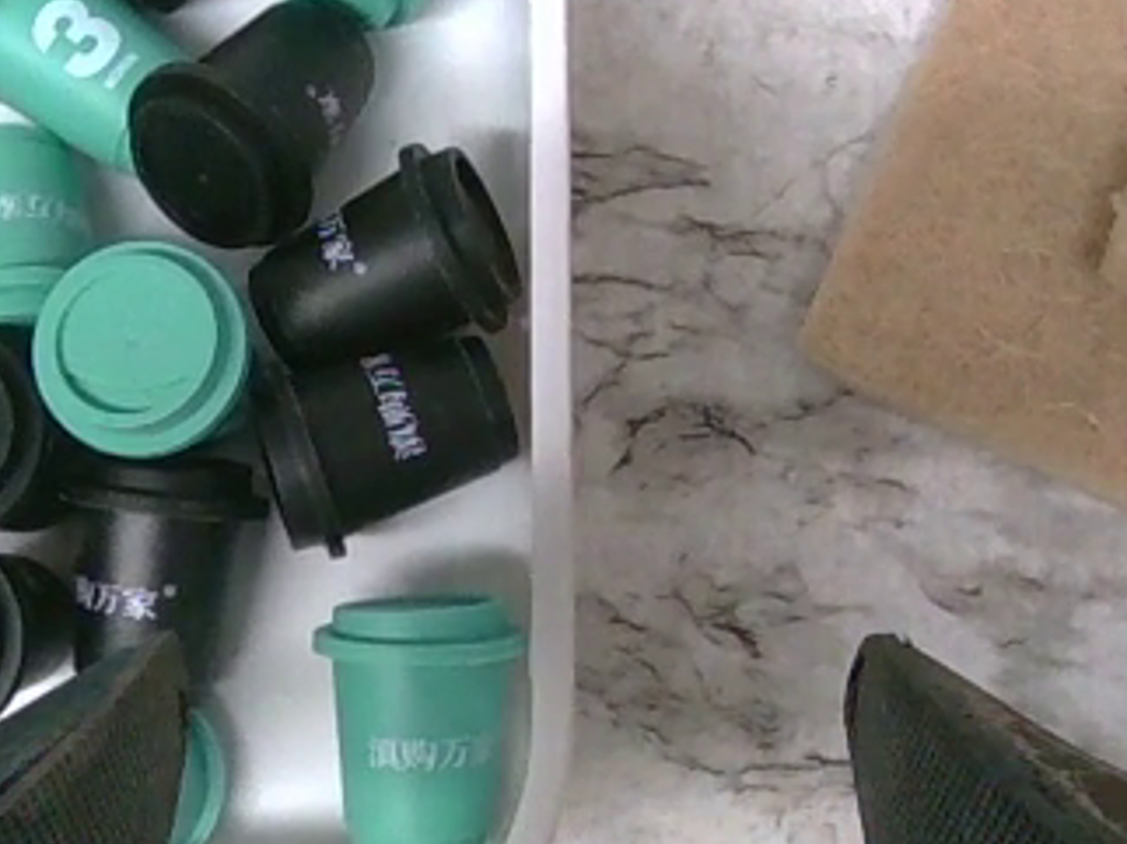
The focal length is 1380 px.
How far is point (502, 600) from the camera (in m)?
0.259
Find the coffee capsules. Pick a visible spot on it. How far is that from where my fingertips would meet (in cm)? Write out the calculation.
Where the fingertips would meet: pixel (484, 683), depth: about 14.9 cm
Coffee capsules: pixel (166, 334), depth: about 23.0 cm
Ahead = object depth - fingertip depth = 23.0 - 14.9 = 8.1 cm
Right of the fingertips: about -5.6 cm
Down from the fingertips: about -4.8 cm
Straight-line distance = sqrt(ahead^2 + right^2 + down^2) = sqrt(8.1^2 + (-5.6)^2 + (-4.8)^2) = 11.0 cm
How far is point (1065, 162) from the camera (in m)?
0.253
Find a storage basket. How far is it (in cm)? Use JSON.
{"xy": [533, 194], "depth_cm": 20.2}
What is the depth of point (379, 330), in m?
0.246
